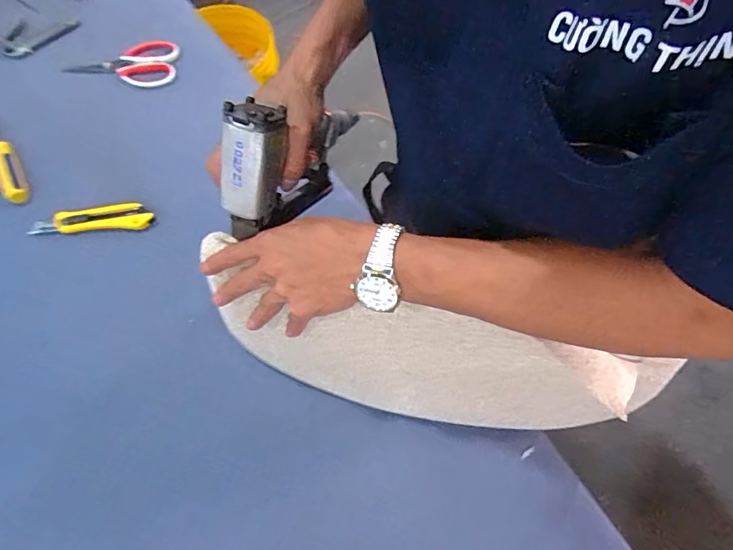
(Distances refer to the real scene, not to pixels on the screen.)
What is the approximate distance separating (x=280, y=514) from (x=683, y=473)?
1.195 meters

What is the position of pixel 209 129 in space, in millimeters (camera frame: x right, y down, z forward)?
(-353, -324, 1033)

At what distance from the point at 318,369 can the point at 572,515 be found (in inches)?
12.20

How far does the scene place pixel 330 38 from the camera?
16.36 inches

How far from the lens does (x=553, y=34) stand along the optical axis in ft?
0.652

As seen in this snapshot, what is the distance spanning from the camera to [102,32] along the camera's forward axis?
834mm

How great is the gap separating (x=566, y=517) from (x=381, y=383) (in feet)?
0.805

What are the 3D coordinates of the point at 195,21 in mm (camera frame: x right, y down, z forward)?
(-369, -545, 993)

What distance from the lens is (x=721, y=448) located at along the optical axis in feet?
4.288

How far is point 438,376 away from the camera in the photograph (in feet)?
1.504

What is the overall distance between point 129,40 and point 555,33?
92.9 centimetres

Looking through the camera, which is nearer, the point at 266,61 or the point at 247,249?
the point at 247,249

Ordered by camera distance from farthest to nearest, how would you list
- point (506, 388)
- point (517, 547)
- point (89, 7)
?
point (89, 7) → point (517, 547) → point (506, 388)

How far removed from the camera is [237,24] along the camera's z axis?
1.289 meters

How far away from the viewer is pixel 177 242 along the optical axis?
106.7 centimetres

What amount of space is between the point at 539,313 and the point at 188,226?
919mm

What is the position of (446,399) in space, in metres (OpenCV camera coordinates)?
(0.081, 0.129, 0.491)

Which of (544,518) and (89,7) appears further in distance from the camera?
(89,7)

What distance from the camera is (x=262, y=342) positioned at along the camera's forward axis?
510 mm

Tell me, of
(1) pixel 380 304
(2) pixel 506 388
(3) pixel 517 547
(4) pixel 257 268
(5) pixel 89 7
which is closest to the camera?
(1) pixel 380 304

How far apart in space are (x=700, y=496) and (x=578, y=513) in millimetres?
1028

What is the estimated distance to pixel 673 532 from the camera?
4.028 feet

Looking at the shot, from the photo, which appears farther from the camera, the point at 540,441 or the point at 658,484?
the point at 658,484
